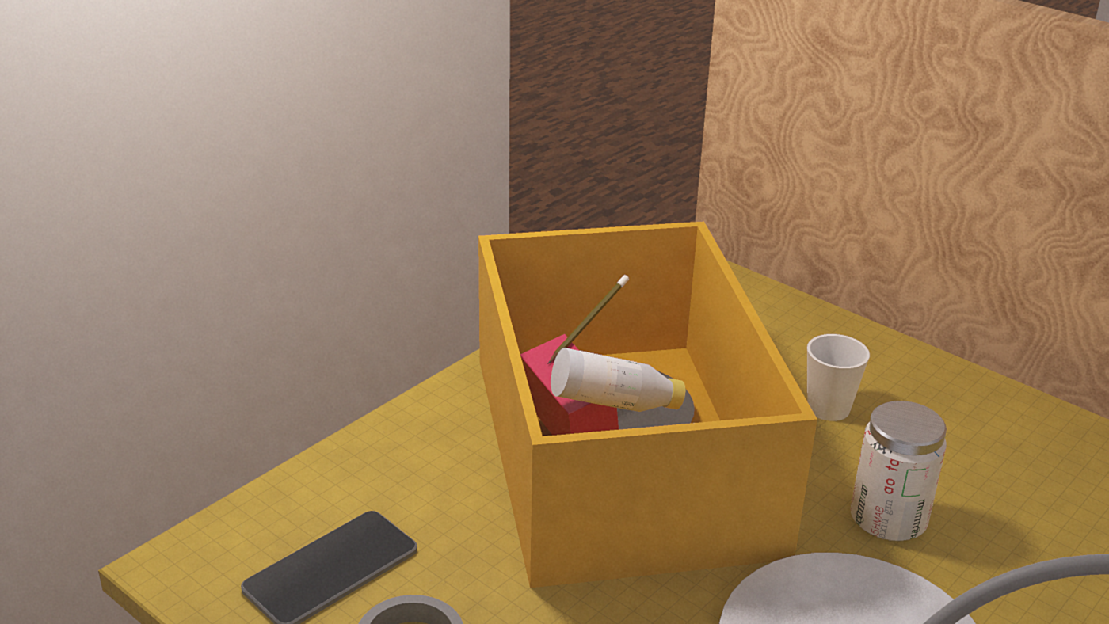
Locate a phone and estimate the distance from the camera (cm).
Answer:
(328, 568), 121.9 cm

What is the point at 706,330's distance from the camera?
146.5 centimetres

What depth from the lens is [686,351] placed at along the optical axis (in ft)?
5.097

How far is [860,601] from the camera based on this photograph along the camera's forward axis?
1.204 metres

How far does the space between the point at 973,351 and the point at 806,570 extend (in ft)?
1.765

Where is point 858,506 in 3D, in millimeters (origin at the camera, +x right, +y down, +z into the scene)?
(302, 193, 1286)

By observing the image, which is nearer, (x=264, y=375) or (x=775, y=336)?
(x=775, y=336)

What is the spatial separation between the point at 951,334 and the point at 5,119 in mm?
1138

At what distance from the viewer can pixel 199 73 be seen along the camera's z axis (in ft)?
4.885

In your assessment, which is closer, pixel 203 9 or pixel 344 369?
pixel 203 9

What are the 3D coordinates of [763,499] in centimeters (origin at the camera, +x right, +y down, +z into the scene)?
(19.5, 17.5, 120.6)

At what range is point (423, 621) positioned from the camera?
3.850ft

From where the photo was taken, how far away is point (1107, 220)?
1.450 m

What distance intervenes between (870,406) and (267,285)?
781 mm

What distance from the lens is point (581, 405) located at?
4.275 ft

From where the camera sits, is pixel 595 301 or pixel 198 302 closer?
pixel 595 301

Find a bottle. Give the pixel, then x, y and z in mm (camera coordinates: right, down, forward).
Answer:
(613, 382), at (58, 68, 1262)

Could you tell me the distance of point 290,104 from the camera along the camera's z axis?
5.280 ft

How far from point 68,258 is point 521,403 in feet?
1.962
